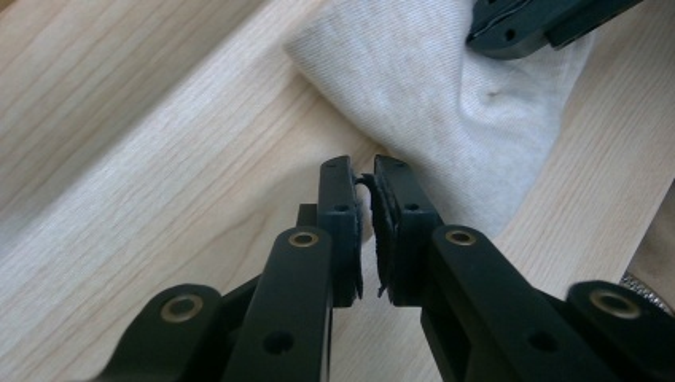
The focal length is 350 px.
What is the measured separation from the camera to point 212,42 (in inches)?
4.11

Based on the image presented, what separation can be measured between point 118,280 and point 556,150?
6.18 inches

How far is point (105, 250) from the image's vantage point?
0.093 m

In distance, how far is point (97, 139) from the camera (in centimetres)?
9.4

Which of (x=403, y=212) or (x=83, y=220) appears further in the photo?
(x=83, y=220)

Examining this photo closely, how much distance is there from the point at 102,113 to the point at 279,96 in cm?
4.9

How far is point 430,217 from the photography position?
0.233 ft

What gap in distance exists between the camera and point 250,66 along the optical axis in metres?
0.107

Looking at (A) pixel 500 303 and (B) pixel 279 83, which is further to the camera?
(B) pixel 279 83

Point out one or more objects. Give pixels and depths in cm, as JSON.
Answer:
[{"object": "cloth", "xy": [444, 102], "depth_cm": 8.6}]

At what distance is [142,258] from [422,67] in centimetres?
9.1

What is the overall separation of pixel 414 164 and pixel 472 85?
0.112ft

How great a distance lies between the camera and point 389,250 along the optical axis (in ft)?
0.249

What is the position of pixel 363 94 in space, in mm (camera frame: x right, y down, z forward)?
(7, -24, 86)

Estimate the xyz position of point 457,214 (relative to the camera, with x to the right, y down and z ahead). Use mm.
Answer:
(32, 6, 93)

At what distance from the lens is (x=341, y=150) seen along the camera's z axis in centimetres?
11.2

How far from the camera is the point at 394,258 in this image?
7.3cm

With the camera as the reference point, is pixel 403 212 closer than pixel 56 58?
Yes
